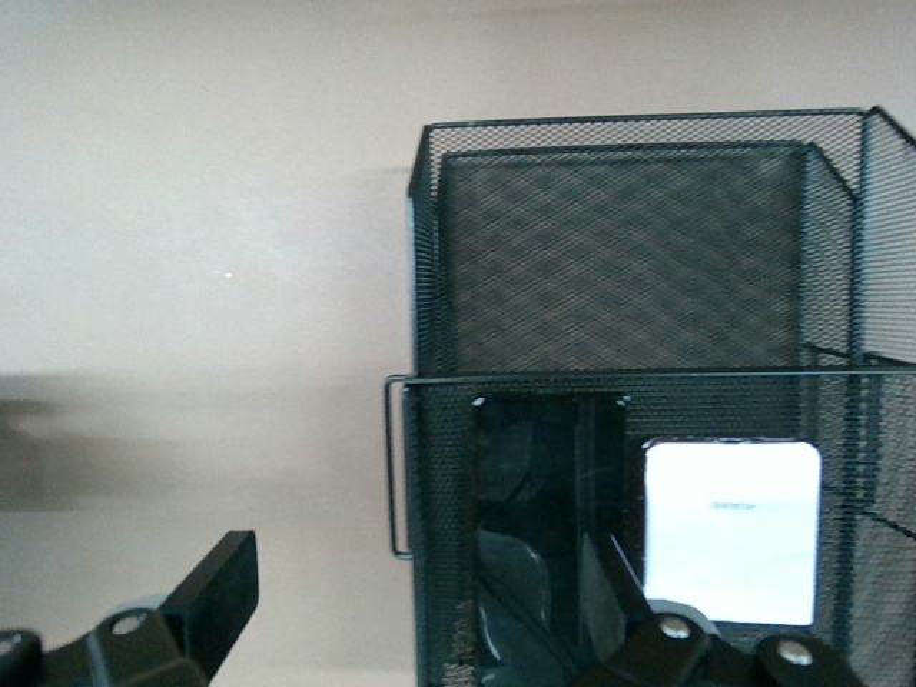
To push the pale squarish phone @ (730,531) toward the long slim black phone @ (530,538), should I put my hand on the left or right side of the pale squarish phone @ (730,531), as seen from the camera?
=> Right.
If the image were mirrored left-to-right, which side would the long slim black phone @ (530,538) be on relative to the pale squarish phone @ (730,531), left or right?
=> Right.
